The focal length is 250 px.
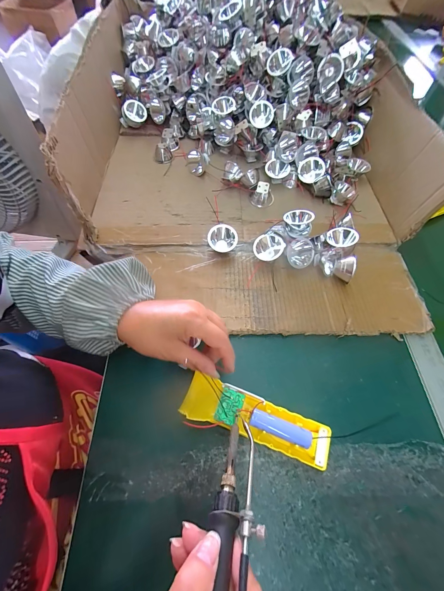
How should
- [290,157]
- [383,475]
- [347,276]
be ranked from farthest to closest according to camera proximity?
[290,157]
[347,276]
[383,475]

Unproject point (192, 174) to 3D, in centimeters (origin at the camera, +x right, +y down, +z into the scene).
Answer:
(-5.6, -22.8, 47.9)

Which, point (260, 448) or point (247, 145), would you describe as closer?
point (260, 448)

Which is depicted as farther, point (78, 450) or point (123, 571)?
point (78, 450)

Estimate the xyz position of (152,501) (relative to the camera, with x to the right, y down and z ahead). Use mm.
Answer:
(-69, 206, 253)

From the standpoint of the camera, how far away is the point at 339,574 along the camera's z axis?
23.1 cm

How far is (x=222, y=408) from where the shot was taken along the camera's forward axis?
0.898ft

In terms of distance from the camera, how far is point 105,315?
24.4 cm

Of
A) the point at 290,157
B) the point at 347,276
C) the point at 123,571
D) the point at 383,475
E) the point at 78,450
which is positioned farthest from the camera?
the point at 290,157

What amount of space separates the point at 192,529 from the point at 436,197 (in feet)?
1.56

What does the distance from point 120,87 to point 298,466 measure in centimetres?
71.4

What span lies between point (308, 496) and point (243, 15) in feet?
2.40

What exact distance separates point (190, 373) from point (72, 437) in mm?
157

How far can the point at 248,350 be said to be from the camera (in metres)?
0.33

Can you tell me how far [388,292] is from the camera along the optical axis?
373 millimetres

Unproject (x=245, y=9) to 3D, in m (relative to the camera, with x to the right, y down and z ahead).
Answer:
(0.042, -0.510, 0.451)

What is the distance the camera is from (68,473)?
27.4 cm

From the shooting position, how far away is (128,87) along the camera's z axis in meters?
0.51

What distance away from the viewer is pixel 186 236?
1.342 ft

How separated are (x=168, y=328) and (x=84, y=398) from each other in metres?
0.20

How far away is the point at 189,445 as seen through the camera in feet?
0.92

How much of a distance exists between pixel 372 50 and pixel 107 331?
0.69 meters

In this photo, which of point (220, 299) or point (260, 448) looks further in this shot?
point (220, 299)
